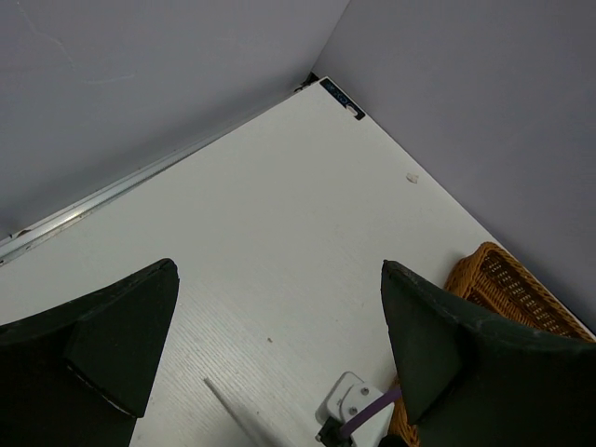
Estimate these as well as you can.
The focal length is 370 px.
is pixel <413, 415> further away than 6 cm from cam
Yes.
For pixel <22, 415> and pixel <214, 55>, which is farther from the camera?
Pixel <214, 55>.
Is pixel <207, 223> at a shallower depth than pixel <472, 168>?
Yes.
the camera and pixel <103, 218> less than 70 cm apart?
Yes.
